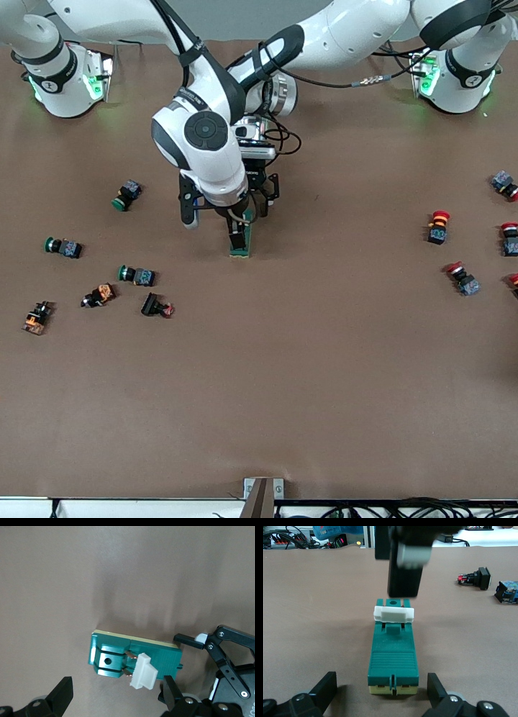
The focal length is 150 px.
Measure how much further back the spot at 354,616 is relative to the spot at 504,659.
Answer:
2.8 in
So how far away from us is the switch seen at 392,657 in this picture?
Answer:
5.6 in
between the spot at 447,551 and the spot at 288,662 which is further from camera
Answer:
the spot at 447,551
